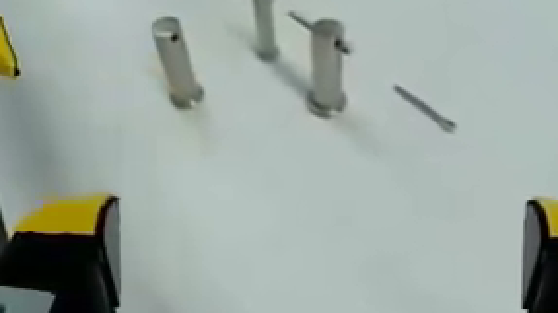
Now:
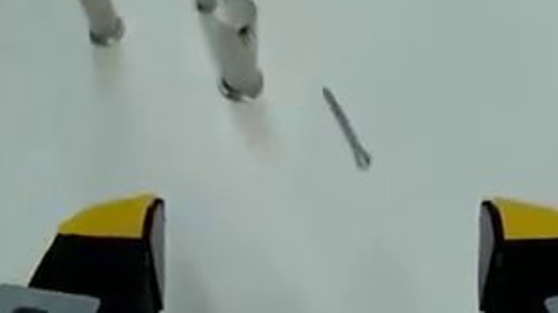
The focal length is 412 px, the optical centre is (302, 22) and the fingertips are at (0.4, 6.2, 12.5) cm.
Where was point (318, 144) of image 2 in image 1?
[407, 129]
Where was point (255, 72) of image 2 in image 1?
[340, 90]
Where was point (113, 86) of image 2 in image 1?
[210, 138]
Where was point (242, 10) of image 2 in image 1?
[331, 28]
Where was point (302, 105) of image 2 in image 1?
[382, 104]
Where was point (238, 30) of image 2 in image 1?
[333, 43]
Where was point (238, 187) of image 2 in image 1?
[359, 178]
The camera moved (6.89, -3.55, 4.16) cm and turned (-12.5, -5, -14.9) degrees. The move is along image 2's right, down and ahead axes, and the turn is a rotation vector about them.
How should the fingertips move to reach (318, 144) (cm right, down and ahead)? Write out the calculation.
Same point in image 1: (407, 129)
Lens distortion: small
Without the rotation = (407, 129) rotated by (12.5, 5, 14.9) degrees = (422, 66)
Disparity in x = 422 − 318 = 104 px
Pixels from centre = 422 − 302 = 120 px
Depth = (focal length × move right − pixels from centre × move ahead) / disparity = (412 × 6.89 − 120 × 4.16) / 104 = (2838.68 − 499.2) / 104 = 2339.48 / 104 = 22.5 cm
Right of the camera ≈ 0.9 cm
Down from the camera ≈ 6.9 cm
Offset = (right, down, depth) − fingertips = (0.9, 6.9, 22.5) − (0.4, 6.2, 12.5) = (0.5, 0.7, 10.0) cm
Between the fingers? no
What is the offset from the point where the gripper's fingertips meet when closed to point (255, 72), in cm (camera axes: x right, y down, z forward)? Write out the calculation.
Same point in image 1: (340, 90)
Lens distortion: small
Without the rotation = (340, 90) rotated by (12.5, 5, 14.9) degrees = (368, 13)
Disparity in x = 368 − 255 = 113 px
Pixels from centre = 368 − 302 = 66 px
Depth = (focal length × move right − pixels from centre × move ahead) / disparity = (412 × 6.89 − 66 × 4.16) / 113 = (2838.68 − 274.56) / 113 = 2564.12 / 113 = 22.7 cm
Right of the camera = (x − centre x) × depth / focal length = (255 − 302) × 22.7 / 412 = -2.6 cm
Down from the camera = (y − centre y) × depth / focal length = (72 − 22) × 22.7 / 412 = 2.8 cm
Offset = (right, down, depth) − fingertips = (-2.6, 2.8, 22.7) − (0.4, 6.2, 12.5) = (-3.0, -3.4, 10.2) cm
Between the fingers? no
